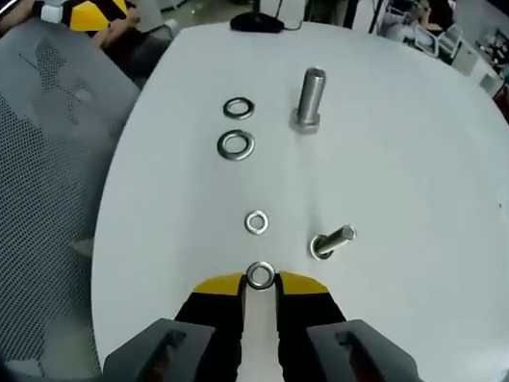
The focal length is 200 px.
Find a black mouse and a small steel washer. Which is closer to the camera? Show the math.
Black mouse: pixel (253, 21), depth ≈ 30.6 cm
Small steel washer: pixel (234, 134), depth ≈ 20.0 cm
Compare the depths: 20.0 < 30.6
Answer: small steel washer
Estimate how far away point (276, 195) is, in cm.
17.2
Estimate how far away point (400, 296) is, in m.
0.125
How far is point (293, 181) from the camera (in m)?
0.178
